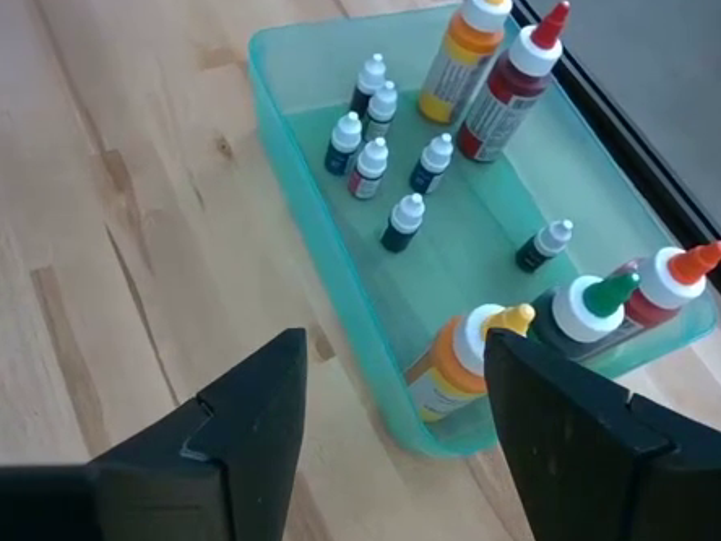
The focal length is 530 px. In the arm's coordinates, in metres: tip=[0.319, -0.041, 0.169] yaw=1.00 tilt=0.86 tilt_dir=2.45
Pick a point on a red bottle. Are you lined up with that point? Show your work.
Red bottle: pixel (517, 83)
Spot straight below the gripper: (328, 472)
Offset right in the image ~ 0.098 m
Offset up in the image ~ 0.210 m
Image right, in the arm's axes = (cos(yaw), sin(yaw)) = (cos(1.00), sin(1.00)) = (0.540, 0.841)
Image up, in the arm's axes = (-sin(yaw), cos(yaw)) = (-0.841, 0.540)
Move = offset right * image right + offset up * image up = 0.098 * (0.540, 0.841) + 0.210 * (-0.841, 0.540) = (-0.124, 0.196) m
Target = tip + move = (0.319, -0.041) + (-0.124, 0.196) = (0.195, 0.155) m
Distance to move = sqrt((-0.124)**2 + 0.196**2) = 0.232 m
Lined up (within 0.02 m)? 0.232 >= 0.02, so no
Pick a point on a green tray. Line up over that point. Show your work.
Green tray: pixel (557, 179)
Spot straight below the gripper: (328, 472)
Offset right in the image ~ 0.153 m
Offset up in the image ~ 0.195 m
Image right, in the arm's axes = (cos(yaw), sin(yaw)) = (cos(1.00), sin(1.00)) = (0.540, 0.841)
Image up, in the arm's axes = (-sin(yaw), cos(yaw)) = (-0.841, 0.540)
Move = offset right * image right + offset up * image up = 0.153 * (0.540, 0.841) + 0.195 * (-0.841, 0.540) = (-0.081, 0.234) m
Target = tip + move = (0.319, -0.041) + (-0.081, 0.234) = (0.238, 0.193) m
Distance to move = sqrt((-0.081)**2 + 0.234**2) = 0.248 m
Lined up before the move (within 0.02 m)? 0.248 >= 0.02, so no
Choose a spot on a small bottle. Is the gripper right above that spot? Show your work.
Small bottle: pixel (445, 374)
Spot straight below the gripper: (328, 472)
Offset right in the image ~ 0.040 m
Offset up in the image ~ 0.030 m
Image right, in the arm's axes = (cos(yaw), sin(yaw)) = (cos(1.00), sin(1.00)) = (0.540, 0.841)
Image up, in the arm's axes = (-sin(yaw), cos(yaw)) = (-0.841, 0.540)
Move = offset right * image right + offset up * image up = 0.040 * (0.540, 0.841) + 0.030 * (-0.841, 0.540) = (-0.004, 0.050) m
Target = tip + move = (0.319, -0.041) + (-0.004, 0.050) = (0.315, 0.009) m
Distance to move = sqrt((-0.004)**2 + 0.050**2) = 0.050 m
Lined up (within 0.02 m)? 0.050 >= 0.02, so no
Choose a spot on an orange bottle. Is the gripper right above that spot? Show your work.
Orange bottle: pixel (474, 36)
Spot straight below the gripper: (328, 472)
Offset right in the image ~ 0.073 m
Offset up in the image ~ 0.240 m
Image right, in the arm's axes = (cos(yaw), sin(yaw)) = (cos(1.00), sin(1.00)) = (0.540, 0.841)
Image up, in the arm's axes = (-sin(yaw), cos(yaw)) = (-0.841, 0.540)
Move = offset right * image right + offset up * image up = 0.073 * (0.540, 0.841) + 0.240 * (-0.841, 0.540) = (-0.162, 0.191) m
Target = tip + move = (0.319, -0.041) + (-0.162, 0.191) = (0.157, 0.150) m
Distance to move = sqrt((-0.162)**2 + 0.191**2) = 0.250 m
Lined up (within 0.02 m)? 0.250 >= 0.02, so no
